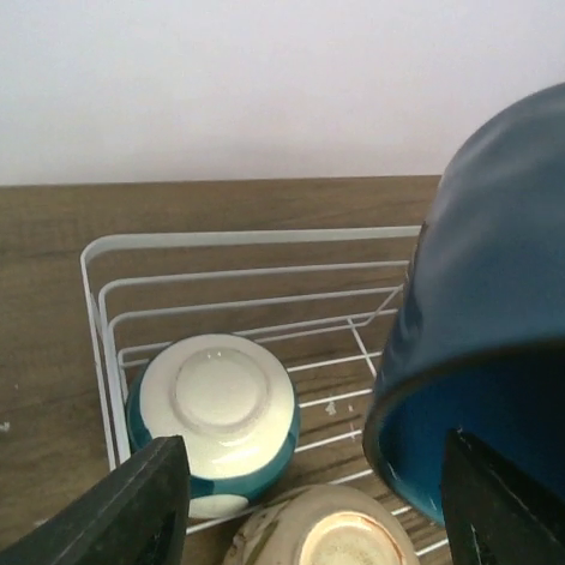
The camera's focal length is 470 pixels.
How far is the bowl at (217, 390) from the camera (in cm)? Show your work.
Physical size ≈ 10.2 cm
Edge pixels: (162, 352), (272, 483)
Size in the image = sqrt((272 - 162)^2 + (483 - 352)^2) = 171 px
Depth = focal length * physical size / size in the image = 470 * 10.2 / 171 = 28.0 cm
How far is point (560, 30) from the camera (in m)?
0.566
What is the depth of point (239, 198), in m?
0.516
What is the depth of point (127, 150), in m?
0.452
